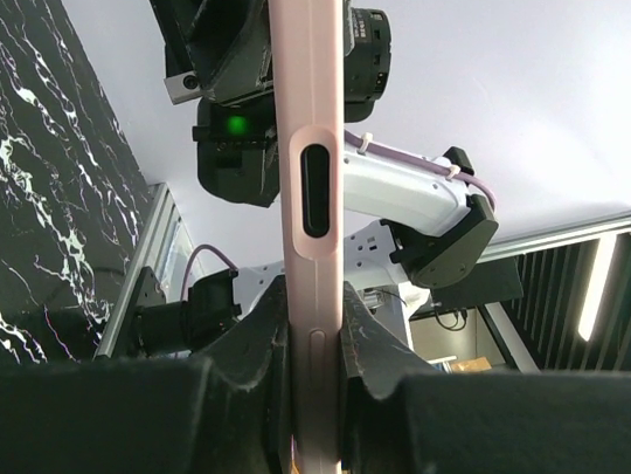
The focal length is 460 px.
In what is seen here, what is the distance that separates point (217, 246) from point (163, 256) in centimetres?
18.9

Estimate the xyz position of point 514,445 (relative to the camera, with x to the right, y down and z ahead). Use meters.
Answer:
(0.014, 0.014, 0.031)

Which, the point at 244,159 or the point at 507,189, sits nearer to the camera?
the point at 244,159

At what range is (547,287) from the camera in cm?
399.5

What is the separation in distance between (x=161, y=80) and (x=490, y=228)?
52.6 centimetres

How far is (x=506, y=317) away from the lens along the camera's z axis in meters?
4.691

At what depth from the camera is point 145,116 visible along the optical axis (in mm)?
719

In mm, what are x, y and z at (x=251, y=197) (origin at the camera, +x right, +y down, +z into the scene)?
(-45, -28, 326)

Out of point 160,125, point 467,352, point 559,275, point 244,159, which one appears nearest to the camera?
point 244,159

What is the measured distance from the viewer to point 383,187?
0.372m

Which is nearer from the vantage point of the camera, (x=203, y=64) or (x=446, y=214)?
(x=203, y=64)

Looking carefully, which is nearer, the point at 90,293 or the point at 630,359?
the point at 90,293

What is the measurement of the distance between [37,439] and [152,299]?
2.056 feet

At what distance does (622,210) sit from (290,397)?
41.87 inches

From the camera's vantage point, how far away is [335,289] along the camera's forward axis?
9.7cm

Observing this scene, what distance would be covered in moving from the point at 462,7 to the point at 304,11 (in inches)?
27.71

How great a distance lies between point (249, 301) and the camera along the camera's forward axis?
530mm

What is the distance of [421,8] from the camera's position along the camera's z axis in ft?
2.184

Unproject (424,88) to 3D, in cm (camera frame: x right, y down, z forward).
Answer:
(18.0, -24.5, 74.2)

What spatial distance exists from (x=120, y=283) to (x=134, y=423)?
1.898 ft

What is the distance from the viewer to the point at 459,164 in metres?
0.422

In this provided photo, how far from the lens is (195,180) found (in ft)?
2.644

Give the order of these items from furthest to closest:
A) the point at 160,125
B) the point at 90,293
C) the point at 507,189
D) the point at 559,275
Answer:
the point at 559,275 > the point at 507,189 > the point at 160,125 > the point at 90,293
